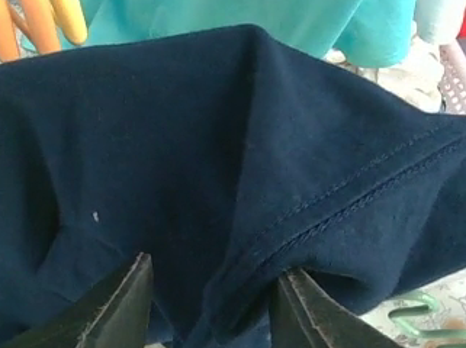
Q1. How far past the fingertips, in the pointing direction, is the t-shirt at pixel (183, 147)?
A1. around 37 millimeters

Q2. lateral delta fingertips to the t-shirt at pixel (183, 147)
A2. left: 6 millimeters

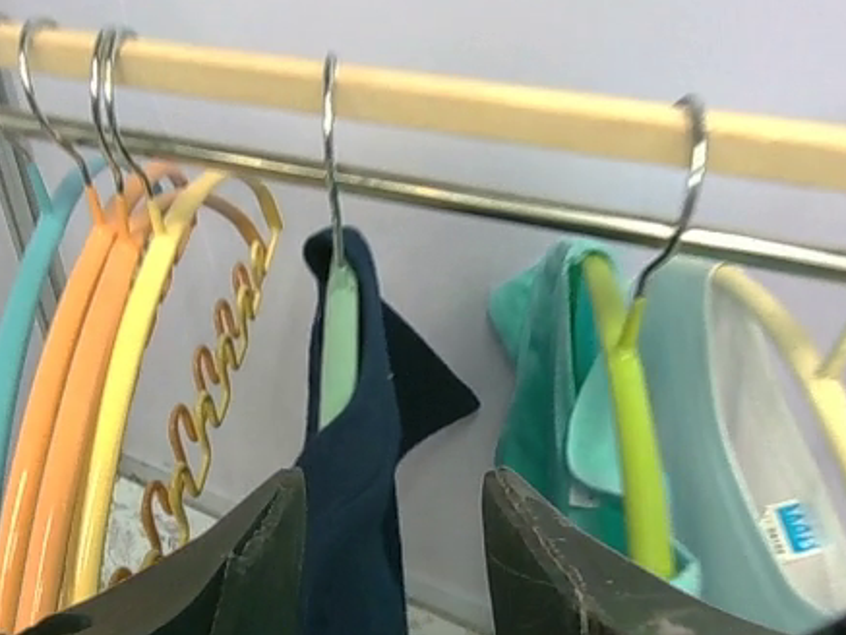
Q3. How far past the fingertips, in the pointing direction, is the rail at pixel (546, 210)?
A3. around 115 millimeters

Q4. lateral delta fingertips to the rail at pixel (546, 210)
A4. right: 47 millimeters

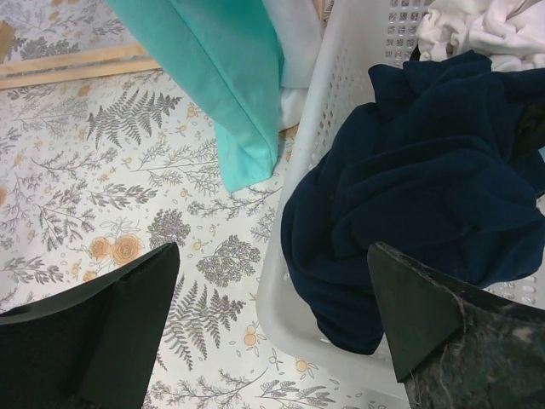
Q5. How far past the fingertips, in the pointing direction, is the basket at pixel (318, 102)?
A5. around 175 millimeters

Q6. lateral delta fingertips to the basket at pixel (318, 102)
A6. right: 38 millimeters

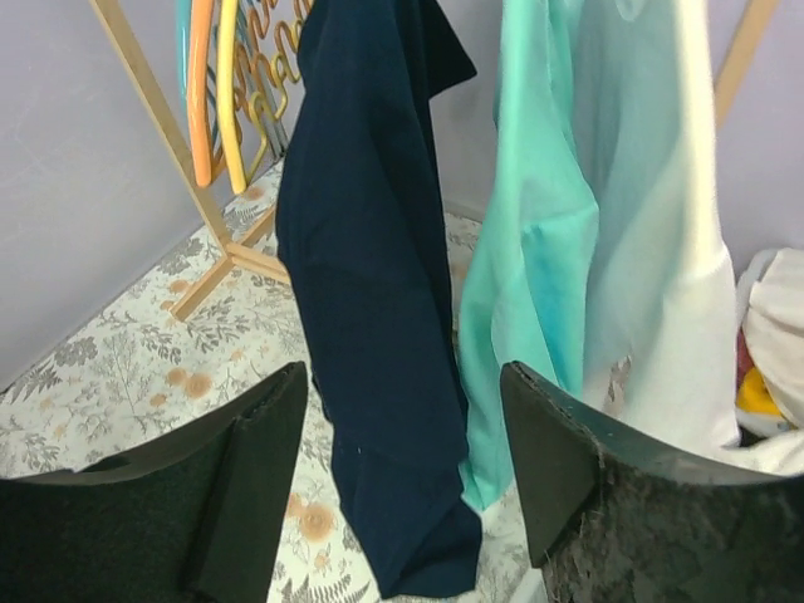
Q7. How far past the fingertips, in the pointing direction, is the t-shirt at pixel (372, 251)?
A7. around 112 millimeters

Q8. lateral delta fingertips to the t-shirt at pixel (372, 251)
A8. left: 18 millimeters

